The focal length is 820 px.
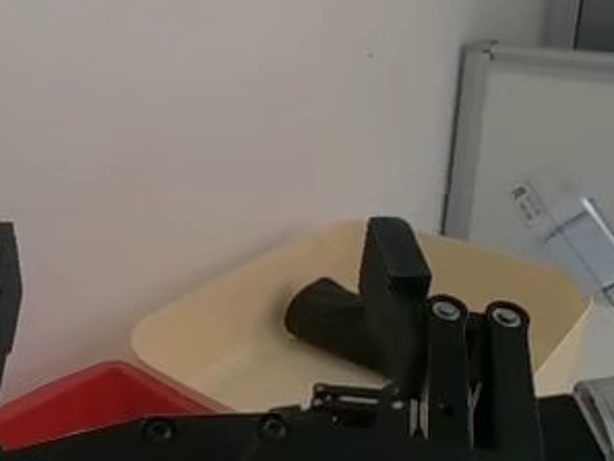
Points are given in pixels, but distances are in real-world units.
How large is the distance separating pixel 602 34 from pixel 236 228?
32.62 inches

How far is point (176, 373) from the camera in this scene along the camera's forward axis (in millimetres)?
676

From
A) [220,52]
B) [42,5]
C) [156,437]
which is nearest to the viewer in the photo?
[156,437]

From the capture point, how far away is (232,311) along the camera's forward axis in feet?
2.472

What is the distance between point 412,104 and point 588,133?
224 millimetres

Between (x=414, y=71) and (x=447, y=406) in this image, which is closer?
(x=447, y=406)

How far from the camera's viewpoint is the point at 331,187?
0.907 metres

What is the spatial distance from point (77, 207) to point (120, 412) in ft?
0.502

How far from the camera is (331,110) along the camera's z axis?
34.05 inches

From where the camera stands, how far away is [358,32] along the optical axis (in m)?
0.869

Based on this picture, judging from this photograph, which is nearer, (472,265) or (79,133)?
(79,133)

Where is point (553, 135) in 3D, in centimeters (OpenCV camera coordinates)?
(30.9, -12.3, 108.5)

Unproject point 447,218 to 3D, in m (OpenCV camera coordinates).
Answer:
(0.193, -0.020, 1.187)

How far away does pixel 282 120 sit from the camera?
792 mm

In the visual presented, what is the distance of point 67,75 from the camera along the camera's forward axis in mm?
550

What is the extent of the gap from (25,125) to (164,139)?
15.2cm

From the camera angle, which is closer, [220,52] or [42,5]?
[42,5]

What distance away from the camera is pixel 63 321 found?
23.80 inches

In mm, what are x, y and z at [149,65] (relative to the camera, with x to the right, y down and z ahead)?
(-123, -130, 622)

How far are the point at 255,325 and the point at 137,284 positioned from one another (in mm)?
149

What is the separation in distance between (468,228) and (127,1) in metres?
0.710

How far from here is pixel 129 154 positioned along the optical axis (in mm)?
626

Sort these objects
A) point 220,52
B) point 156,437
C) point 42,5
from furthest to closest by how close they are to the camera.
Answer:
point 220,52, point 42,5, point 156,437
